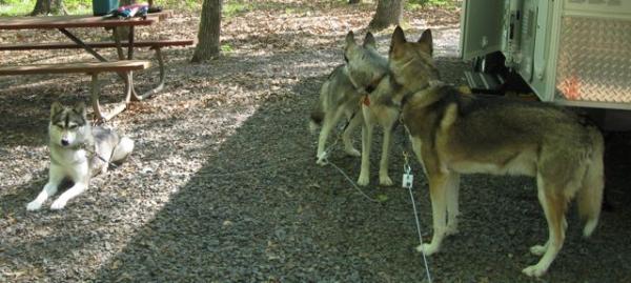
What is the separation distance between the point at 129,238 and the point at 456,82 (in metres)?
5.79

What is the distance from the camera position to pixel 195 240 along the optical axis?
4.36 m

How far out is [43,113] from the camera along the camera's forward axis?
26.1 ft

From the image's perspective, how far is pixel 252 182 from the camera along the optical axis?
5.52 meters

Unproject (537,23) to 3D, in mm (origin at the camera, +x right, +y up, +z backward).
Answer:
(1675, 887, -4613)

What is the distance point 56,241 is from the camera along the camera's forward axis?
439cm

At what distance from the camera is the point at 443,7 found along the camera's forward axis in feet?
62.5

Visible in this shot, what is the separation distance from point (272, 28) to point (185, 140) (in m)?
8.43

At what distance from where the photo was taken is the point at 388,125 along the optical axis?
5.21 meters

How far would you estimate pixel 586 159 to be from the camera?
3561 mm

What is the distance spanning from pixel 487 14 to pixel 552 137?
3635 mm

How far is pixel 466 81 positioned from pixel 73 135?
4984mm

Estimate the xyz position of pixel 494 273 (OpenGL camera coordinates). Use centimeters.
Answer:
(114, -83, -388)

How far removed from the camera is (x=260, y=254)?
414 cm

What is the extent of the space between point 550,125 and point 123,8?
6602 millimetres

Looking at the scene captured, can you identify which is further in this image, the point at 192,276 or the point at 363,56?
the point at 363,56

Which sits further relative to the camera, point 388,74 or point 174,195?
point 174,195

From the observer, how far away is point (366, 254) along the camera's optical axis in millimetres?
4129

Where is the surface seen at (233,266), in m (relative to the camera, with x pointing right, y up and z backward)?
(-0.53, -0.81, -3.96)

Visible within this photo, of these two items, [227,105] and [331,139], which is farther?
[227,105]

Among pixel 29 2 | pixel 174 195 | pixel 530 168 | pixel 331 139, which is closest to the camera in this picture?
pixel 530 168

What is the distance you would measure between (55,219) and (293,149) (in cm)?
245

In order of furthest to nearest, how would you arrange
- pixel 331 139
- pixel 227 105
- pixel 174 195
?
pixel 227 105 → pixel 331 139 → pixel 174 195
